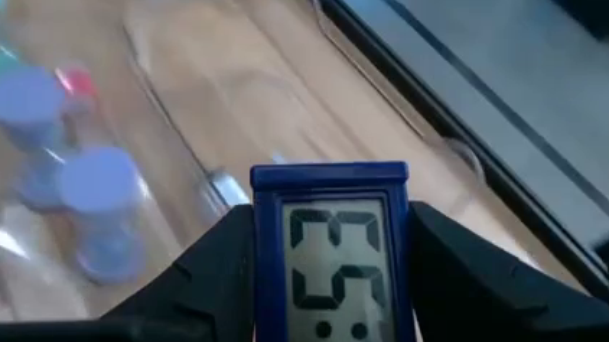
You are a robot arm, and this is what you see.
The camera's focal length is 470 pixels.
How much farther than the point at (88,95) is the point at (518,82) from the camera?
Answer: 177.7 centimetres.
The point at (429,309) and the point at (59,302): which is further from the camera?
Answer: The point at (59,302).
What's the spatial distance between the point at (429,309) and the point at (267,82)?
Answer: 40.7 centimetres.
